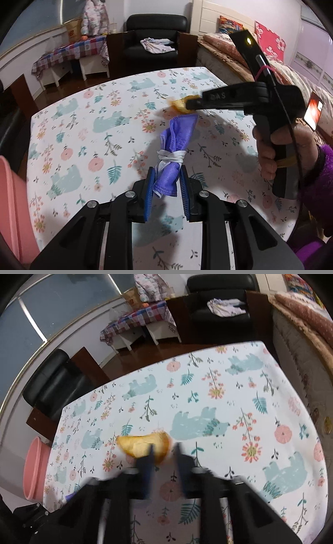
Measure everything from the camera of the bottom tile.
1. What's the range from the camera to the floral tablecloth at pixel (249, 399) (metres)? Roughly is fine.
0.13 m
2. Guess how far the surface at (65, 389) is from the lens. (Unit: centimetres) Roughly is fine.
106 cm
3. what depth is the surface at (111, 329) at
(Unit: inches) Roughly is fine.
59 in
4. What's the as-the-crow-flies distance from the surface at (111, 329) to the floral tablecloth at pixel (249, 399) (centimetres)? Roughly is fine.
206 cm
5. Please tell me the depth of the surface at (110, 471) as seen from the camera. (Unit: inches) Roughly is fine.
6 in
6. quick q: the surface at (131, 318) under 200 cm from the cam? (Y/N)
Y
